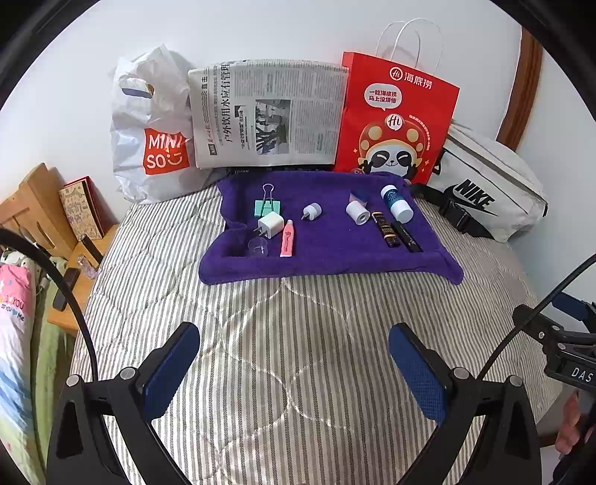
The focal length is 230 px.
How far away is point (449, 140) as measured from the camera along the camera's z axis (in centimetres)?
35.7

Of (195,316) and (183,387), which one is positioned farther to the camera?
(195,316)

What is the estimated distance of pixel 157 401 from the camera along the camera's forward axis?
0.060 metres

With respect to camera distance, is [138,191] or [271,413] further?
[138,191]

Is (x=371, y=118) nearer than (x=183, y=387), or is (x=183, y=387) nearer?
(x=183, y=387)

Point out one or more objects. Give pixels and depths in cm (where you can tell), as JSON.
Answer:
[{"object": "striped quilt", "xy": [291, 335], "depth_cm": 25.7}, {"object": "purple towel", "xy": [328, 250]}]

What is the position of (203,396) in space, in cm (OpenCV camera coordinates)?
(-9.9, 14.9, 20.3)

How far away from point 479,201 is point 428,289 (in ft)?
0.911

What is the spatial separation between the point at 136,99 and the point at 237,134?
0.606ft

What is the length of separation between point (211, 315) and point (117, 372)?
6.28 inches

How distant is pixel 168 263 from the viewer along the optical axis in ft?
1.026

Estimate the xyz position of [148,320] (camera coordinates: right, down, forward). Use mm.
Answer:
(-194, 82, 252)

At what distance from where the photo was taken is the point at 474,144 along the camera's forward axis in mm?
321

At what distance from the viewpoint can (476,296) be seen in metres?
0.294

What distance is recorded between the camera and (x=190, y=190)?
0.403 m

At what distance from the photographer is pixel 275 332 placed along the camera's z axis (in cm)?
25.9

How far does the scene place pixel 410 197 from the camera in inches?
15.26

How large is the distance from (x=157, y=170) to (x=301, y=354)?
366 mm
